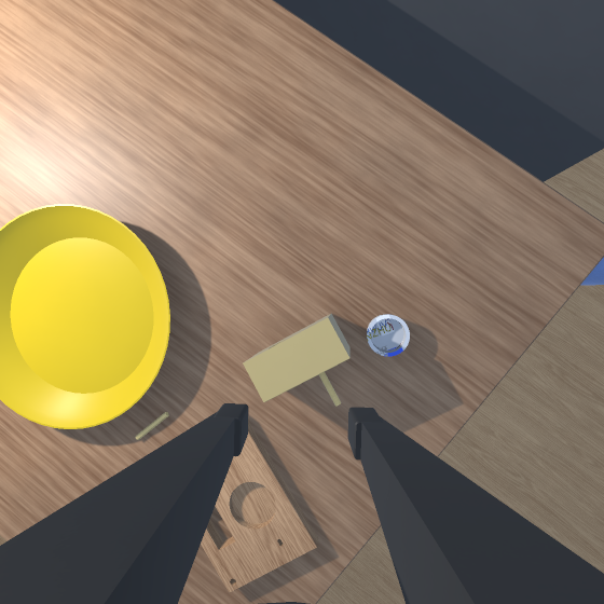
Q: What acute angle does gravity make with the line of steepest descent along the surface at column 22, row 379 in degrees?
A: 52 deg
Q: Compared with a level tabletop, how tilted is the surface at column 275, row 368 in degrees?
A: 0 deg
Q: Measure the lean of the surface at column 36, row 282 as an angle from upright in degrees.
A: 90 deg
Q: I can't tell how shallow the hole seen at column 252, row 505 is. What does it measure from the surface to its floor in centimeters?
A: 0.9 centimeters
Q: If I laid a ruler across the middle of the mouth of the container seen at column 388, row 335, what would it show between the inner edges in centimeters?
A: 3.4 centimeters
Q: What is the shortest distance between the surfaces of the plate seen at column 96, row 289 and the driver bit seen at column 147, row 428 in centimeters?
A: 3.5 centimeters
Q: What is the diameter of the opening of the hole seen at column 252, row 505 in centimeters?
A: 5.1 centimeters
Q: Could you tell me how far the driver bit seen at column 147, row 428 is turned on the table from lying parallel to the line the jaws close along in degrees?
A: 40 deg
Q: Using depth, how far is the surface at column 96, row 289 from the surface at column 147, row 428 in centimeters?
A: 16.9 centimeters
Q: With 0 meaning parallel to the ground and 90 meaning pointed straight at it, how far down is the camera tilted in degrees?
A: 82 deg
